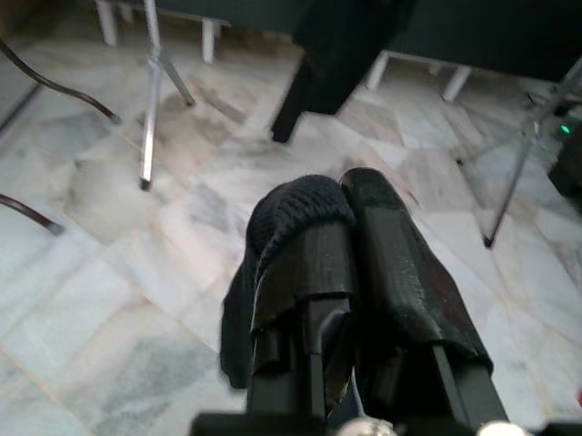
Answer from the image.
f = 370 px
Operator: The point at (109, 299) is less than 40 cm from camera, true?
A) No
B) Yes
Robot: A)
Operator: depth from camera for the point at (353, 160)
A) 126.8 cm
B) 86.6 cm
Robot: A)
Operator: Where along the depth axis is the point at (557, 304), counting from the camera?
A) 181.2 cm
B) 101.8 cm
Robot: B)
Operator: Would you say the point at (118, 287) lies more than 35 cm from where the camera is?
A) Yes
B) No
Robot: A)
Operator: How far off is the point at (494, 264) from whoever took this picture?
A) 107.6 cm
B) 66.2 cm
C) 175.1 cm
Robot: A)
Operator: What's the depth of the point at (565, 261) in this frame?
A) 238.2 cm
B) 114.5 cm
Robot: B)
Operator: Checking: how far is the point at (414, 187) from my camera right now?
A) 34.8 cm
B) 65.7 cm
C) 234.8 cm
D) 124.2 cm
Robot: D)
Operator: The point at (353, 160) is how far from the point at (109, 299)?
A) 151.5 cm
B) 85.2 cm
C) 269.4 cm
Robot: B)
